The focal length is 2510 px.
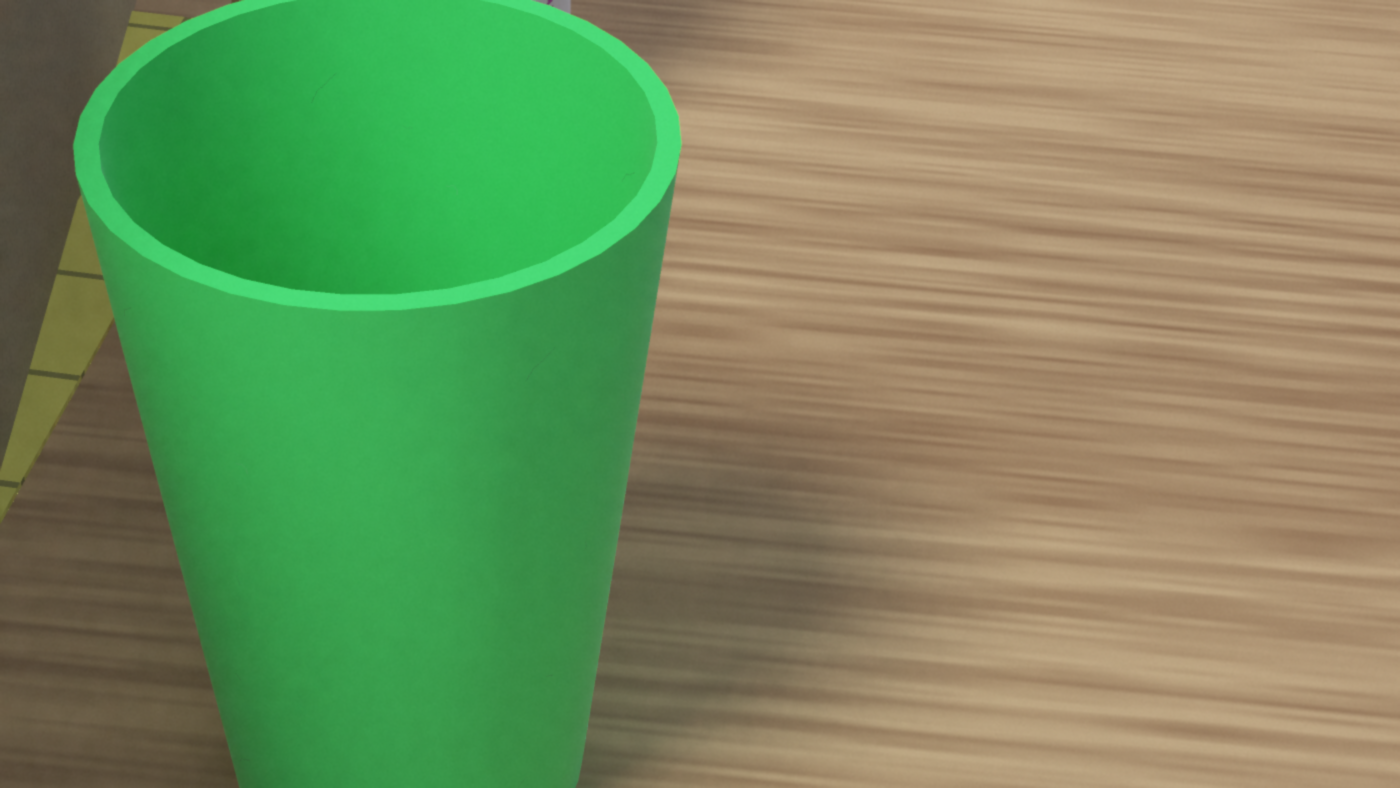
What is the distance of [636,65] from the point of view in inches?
12.74

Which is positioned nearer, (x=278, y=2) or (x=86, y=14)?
(x=278, y=2)

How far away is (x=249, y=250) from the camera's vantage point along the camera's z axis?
0.35 metres

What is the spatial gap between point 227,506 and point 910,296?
194 millimetres

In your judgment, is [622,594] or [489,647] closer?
[489,647]

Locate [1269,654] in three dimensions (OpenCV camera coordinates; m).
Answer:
(0.092, 0.042, 0.403)

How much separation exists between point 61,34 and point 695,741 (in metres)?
0.19

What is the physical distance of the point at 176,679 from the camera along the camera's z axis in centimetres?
38.9

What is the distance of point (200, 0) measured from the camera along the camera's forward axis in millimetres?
550

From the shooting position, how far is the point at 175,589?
404 millimetres

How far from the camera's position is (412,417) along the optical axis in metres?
0.29

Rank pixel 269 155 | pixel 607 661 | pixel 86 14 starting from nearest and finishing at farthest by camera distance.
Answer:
pixel 269 155 < pixel 607 661 < pixel 86 14

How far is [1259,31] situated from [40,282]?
0.27 metres

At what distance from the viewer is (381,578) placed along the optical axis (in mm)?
312

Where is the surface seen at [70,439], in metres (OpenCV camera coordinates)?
(-0.109, 0.008, 0.432)

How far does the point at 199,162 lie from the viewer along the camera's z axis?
334 millimetres

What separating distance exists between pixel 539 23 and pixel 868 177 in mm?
181

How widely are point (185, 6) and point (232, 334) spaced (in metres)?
0.28

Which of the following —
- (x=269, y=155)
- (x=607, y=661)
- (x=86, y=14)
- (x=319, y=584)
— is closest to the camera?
(x=319, y=584)

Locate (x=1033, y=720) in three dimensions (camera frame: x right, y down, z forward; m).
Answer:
(0.052, 0.051, 0.389)

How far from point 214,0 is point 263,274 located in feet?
0.71

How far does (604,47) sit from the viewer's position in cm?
32.7
